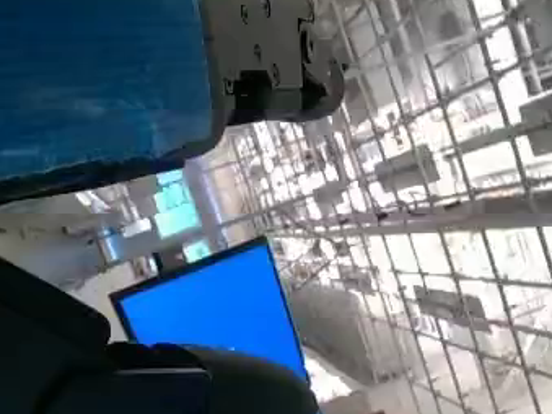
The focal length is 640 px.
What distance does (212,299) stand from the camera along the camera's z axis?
1.345m

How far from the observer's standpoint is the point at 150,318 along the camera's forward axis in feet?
4.296

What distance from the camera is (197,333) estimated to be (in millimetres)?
1335

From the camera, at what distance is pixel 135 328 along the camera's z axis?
130.0cm

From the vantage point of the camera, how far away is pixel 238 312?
1359 millimetres

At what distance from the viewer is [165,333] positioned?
131.5 centimetres

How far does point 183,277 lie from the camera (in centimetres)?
133.1

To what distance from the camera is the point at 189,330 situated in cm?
133.0
